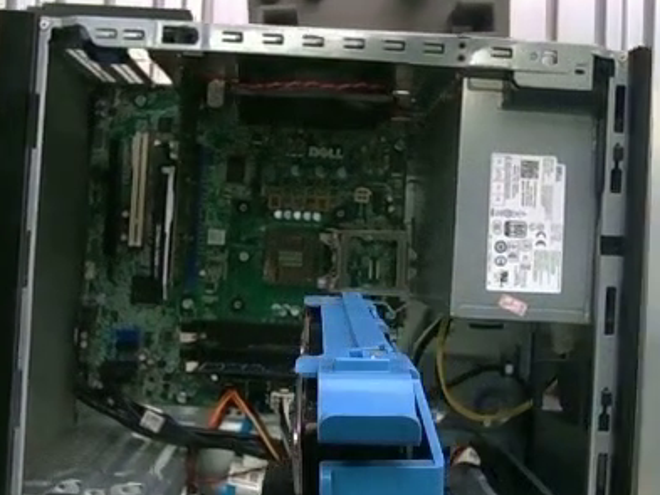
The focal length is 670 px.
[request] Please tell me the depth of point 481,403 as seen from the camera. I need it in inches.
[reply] 20.7 in
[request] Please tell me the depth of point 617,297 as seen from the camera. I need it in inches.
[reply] 14.6 in
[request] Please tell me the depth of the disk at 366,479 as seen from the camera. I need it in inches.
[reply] 4.6 in
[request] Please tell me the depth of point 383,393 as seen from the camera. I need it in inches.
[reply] 4.7 in
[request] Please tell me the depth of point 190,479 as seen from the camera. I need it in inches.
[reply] 17.9 in
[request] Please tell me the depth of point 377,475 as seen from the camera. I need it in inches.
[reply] 4.6 in
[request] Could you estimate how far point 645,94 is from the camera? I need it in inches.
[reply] 14.4 in
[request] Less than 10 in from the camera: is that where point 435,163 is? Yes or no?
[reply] no
